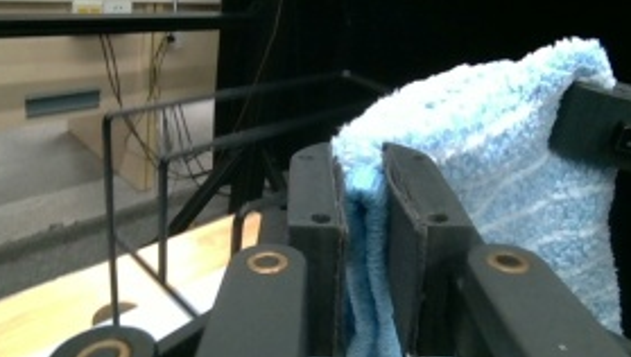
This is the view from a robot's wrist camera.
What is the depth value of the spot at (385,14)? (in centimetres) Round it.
Roughly 135 centimetres.
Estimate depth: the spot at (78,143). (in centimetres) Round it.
That's 198 centimetres.
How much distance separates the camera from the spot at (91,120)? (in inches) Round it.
Its depth is about 74 inches.
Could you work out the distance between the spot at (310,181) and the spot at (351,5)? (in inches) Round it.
Roughly 56 inches in a straight line.
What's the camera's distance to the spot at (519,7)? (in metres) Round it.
About 1.08 metres.
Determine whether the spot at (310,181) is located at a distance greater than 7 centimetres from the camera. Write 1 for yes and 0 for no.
1
